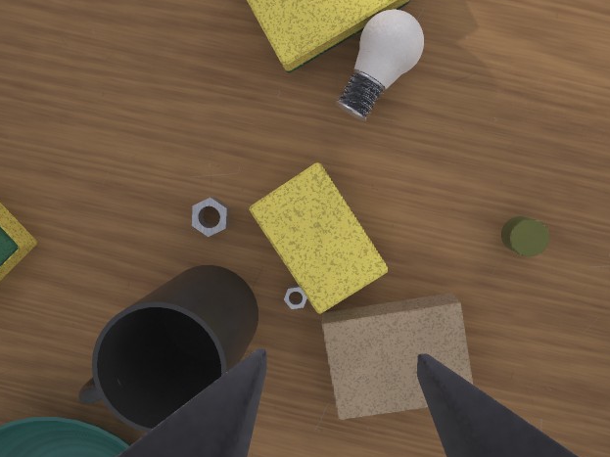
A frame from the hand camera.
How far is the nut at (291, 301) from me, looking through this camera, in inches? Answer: Approximately 16 in.
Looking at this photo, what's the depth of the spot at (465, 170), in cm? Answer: Approximately 38 cm.
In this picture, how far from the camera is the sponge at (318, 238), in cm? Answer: Approximately 36 cm.
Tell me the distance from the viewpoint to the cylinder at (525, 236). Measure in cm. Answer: Approximately 36 cm.
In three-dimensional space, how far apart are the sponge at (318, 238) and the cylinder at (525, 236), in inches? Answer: Approximately 6 in.
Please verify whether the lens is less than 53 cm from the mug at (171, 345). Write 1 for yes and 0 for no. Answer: 1
